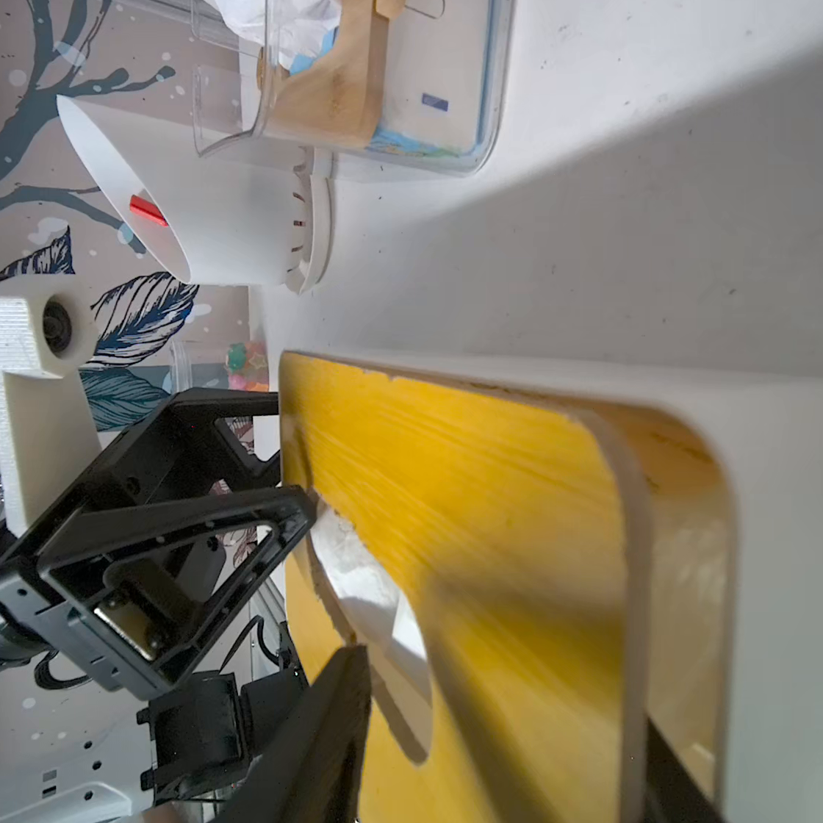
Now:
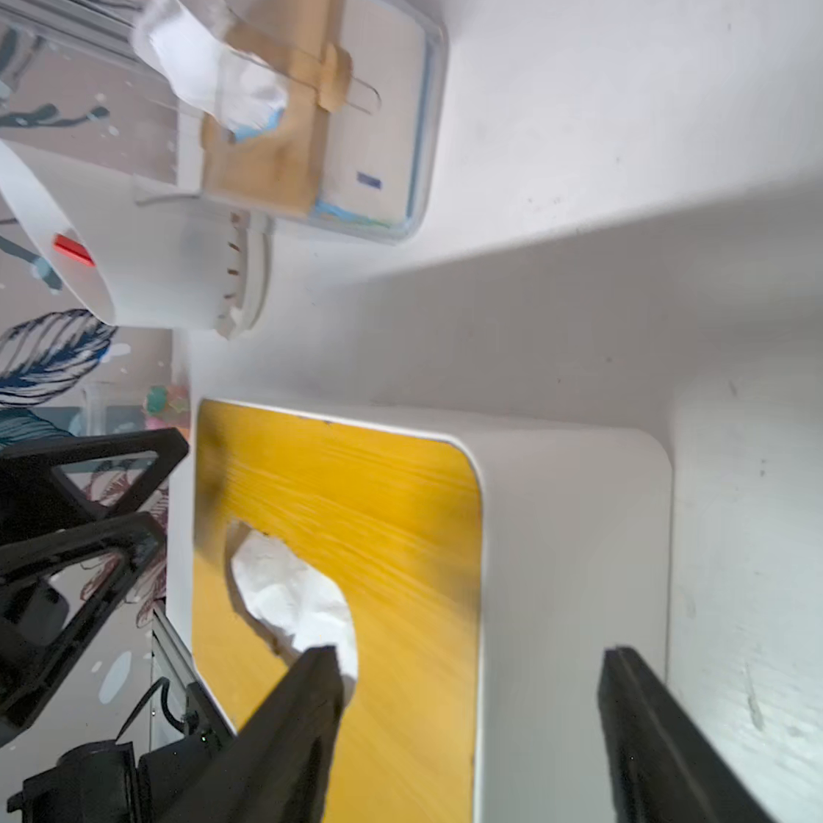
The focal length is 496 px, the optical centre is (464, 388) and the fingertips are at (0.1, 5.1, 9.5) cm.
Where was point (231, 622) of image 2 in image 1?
[313, 603]
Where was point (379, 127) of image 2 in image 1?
[444, 35]
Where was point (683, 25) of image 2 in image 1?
out of view
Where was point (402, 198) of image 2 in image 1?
[472, 120]
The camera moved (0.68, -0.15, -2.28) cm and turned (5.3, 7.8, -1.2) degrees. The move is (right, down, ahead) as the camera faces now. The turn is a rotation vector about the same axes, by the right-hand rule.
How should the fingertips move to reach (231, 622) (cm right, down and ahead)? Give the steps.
In image 1: (313, 603)
Lens distortion: small, but non-square pixels can throw off triangulation
Estimated depth ~ 21.2 cm
Right of the camera ~ -10.0 cm
Down from the camera ~ 9.3 cm
Offset = (right, down, depth) - fingertips = (-10.0, 9.3, 21.2) - (0.1, 5.1, 9.5) = (-10.1, 4.2, 11.7) cm
Would the fingertips close on that exact spot? no
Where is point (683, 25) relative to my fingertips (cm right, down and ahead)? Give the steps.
In image 1: out of view, so can't triangulate
Estimated depth ~ 17.0 cm
Right of the camera ~ 7.5 cm
Down from the camera ~ -11.6 cm
Offset = (right, down, depth) - fingertips = (7.5, -11.6, 17.0) - (0.1, 5.1, 9.5) = (7.4, -16.7, 7.5) cm
Would the fingertips close on that exact spot? no
